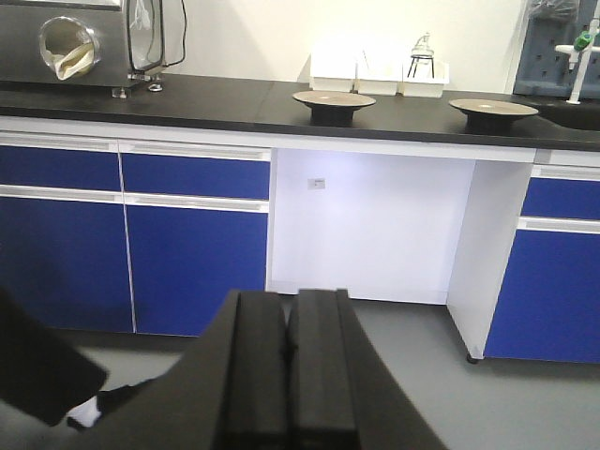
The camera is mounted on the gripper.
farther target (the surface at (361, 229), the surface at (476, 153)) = The surface at (361, 229).
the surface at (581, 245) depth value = 1.23 m.
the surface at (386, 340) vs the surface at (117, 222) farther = The surface at (386, 340).
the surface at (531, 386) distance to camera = 1.38 m.
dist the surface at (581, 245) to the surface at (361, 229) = 0.65 m.
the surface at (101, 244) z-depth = 1.27 m.
